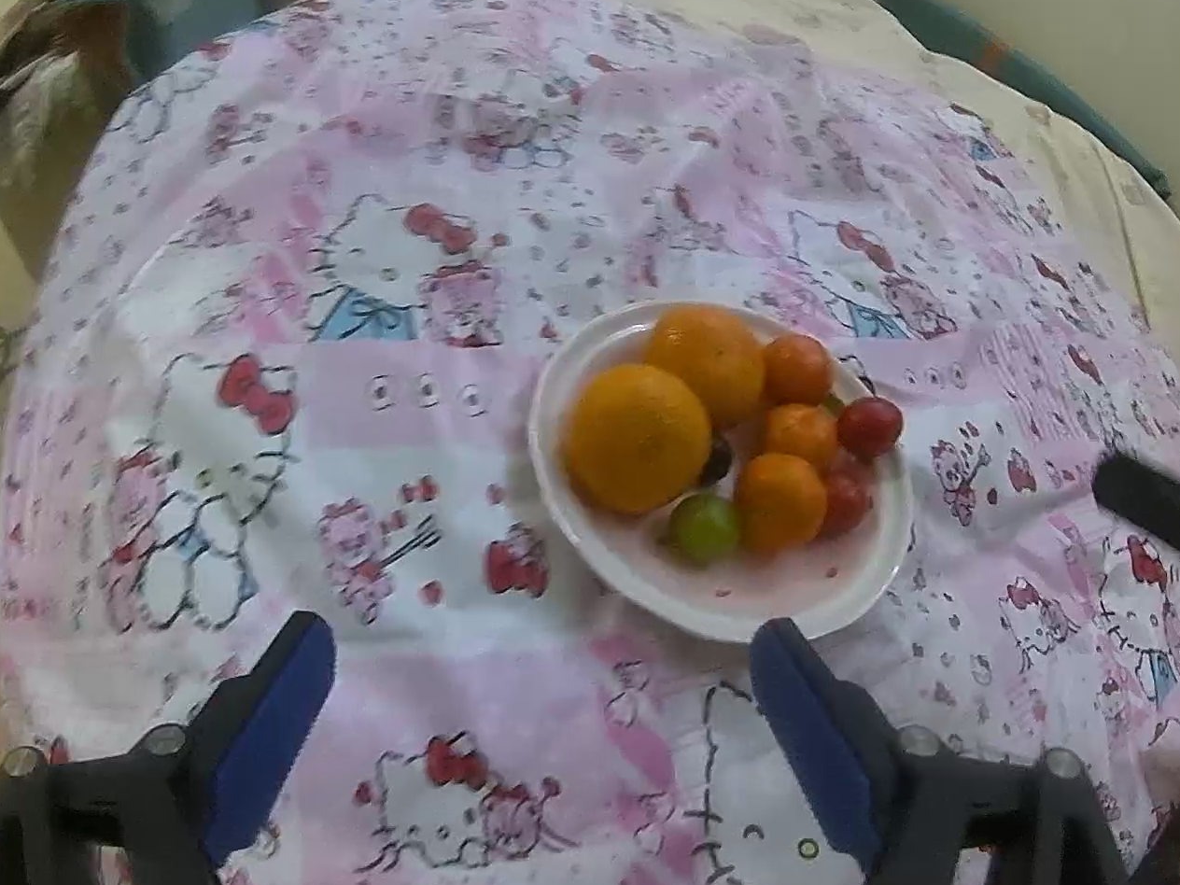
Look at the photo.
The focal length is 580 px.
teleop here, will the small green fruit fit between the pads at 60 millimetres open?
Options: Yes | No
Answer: Yes
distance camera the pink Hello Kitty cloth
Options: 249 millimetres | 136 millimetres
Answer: 249 millimetres
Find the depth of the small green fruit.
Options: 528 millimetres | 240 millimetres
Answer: 240 millimetres
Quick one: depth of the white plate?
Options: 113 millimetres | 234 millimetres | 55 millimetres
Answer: 234 millimetres
